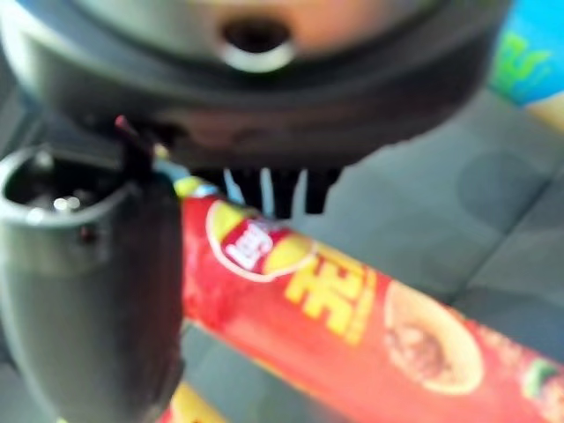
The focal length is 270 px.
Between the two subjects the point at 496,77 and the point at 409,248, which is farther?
the point at 409,248

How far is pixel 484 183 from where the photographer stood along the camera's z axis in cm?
25.4

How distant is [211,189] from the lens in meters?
0.101

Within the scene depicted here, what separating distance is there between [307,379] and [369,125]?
77mm

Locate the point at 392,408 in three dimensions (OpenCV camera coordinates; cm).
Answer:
(3.4, 5.7, 8.0)

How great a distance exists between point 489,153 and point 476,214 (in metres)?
0.060

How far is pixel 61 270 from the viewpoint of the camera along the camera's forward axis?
0.165ft

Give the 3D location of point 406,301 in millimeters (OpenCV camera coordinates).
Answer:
(41, 26, 86)

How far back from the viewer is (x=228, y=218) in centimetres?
9.1

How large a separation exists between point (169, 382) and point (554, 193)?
32.0cm

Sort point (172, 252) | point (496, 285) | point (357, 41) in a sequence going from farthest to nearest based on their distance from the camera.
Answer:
point (496, 285)
point (172, 252)
point (357, 41)

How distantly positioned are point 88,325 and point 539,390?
12.1cm

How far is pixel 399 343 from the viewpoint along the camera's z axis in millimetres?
77

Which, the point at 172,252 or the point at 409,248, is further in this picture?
the point at 409,248

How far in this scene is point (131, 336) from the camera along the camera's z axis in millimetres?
62

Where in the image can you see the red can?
(352, 326)

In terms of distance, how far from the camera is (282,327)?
7.9 centimetres

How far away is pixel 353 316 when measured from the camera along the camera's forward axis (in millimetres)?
80
